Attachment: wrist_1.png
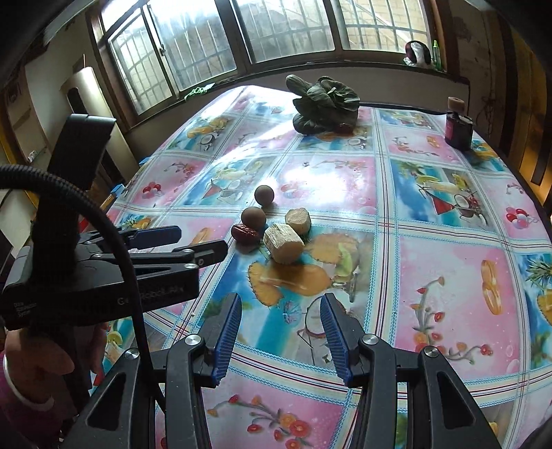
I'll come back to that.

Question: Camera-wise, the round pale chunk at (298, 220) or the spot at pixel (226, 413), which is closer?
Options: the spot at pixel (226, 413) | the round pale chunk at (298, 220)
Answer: the spot at pixel (226, 413)

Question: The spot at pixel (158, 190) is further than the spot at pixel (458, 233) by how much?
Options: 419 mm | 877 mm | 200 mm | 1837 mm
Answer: 200 mm

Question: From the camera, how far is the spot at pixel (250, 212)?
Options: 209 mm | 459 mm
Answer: 209 mm

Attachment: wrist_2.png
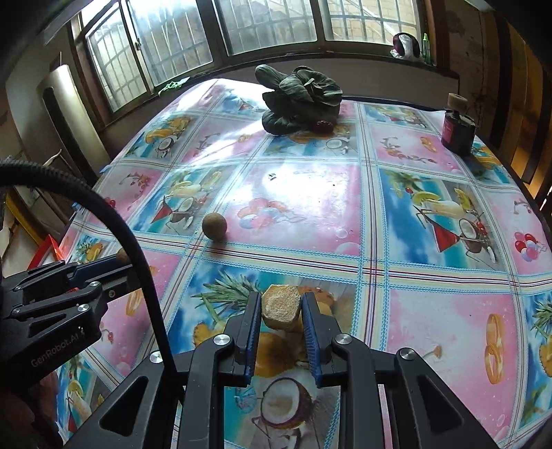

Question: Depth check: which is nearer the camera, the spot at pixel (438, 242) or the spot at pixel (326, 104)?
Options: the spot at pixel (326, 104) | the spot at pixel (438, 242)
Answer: the spot at pixel (438, 242)

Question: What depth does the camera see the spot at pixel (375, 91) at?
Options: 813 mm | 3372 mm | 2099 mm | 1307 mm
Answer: 813 mm

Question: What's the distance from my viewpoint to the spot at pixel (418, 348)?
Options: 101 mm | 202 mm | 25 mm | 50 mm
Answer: 101 mm

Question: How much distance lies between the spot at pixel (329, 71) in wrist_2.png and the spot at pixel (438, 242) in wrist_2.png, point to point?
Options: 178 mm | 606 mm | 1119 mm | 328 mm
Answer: 1119 mm

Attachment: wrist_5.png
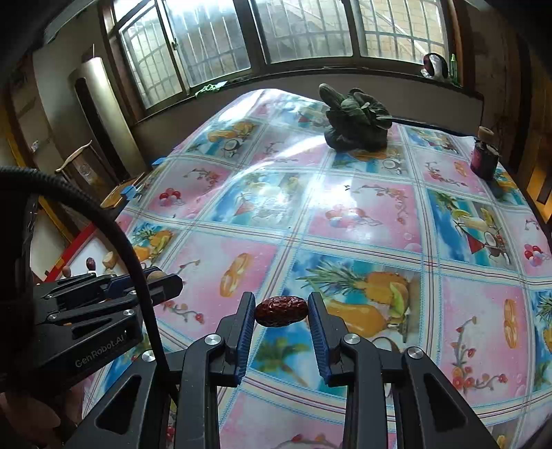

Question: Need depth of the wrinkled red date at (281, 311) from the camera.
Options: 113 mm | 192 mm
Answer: 113 mm

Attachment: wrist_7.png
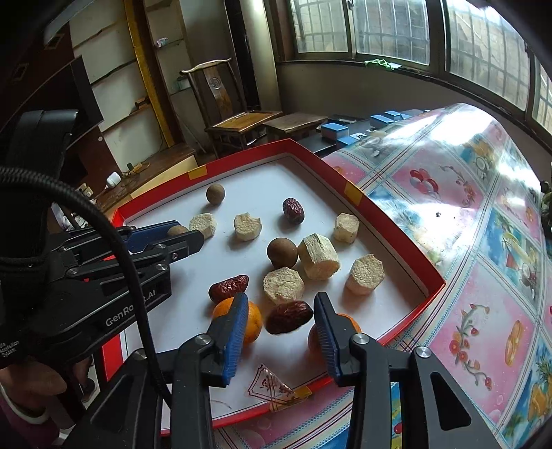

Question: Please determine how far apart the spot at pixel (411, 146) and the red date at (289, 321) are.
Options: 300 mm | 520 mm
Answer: 300 mm

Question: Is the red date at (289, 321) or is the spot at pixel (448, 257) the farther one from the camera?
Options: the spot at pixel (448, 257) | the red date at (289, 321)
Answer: the spot at pixel (448, 257)

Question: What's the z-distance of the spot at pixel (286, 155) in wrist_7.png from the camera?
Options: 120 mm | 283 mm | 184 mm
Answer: 283 mm

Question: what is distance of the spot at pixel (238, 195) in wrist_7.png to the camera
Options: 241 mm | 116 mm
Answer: 241 mm

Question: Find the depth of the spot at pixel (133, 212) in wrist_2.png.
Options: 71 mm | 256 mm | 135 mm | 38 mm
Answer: 256 mm

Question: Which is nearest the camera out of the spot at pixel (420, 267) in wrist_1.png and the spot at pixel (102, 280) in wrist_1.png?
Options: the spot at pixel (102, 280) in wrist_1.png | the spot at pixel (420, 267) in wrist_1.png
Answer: the spot at pixel (102, 280) in wrist_1.png

